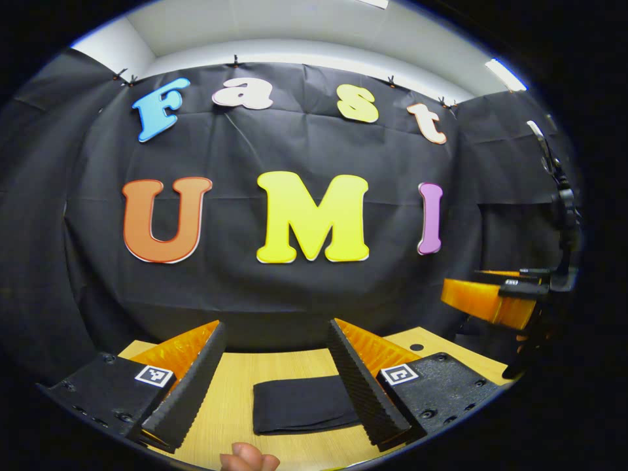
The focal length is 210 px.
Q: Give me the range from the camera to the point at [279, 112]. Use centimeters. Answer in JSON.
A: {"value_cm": 59.4}
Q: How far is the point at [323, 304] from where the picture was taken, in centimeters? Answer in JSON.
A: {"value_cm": 60.0}
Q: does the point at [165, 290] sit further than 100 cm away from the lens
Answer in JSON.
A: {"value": false}
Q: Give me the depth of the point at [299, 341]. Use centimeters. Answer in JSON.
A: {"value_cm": 59.0}
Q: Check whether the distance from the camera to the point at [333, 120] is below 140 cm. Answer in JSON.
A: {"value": true}
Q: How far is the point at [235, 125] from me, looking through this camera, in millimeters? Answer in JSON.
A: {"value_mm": 554}
